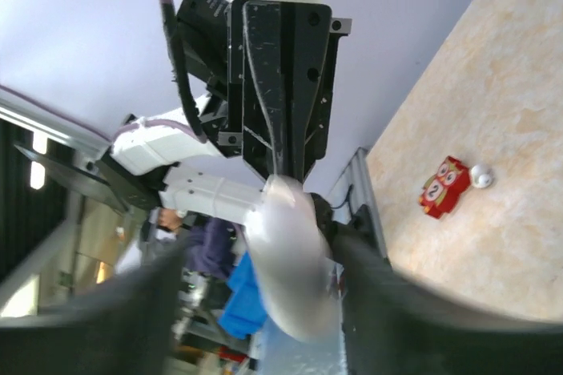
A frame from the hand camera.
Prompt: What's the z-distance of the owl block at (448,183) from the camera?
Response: Maybe 0.405m.

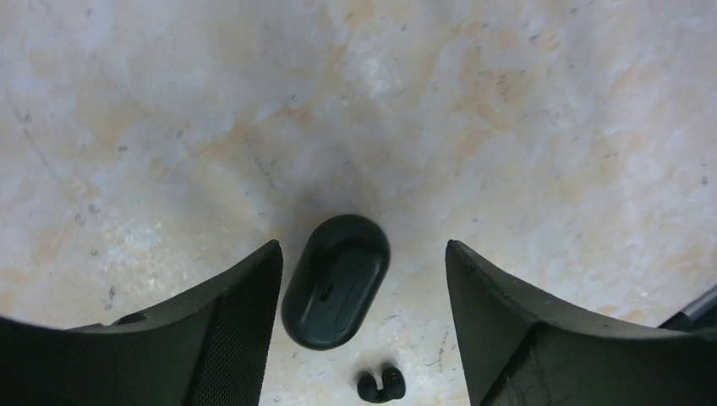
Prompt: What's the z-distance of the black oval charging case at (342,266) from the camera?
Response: Maybe 0.159m.

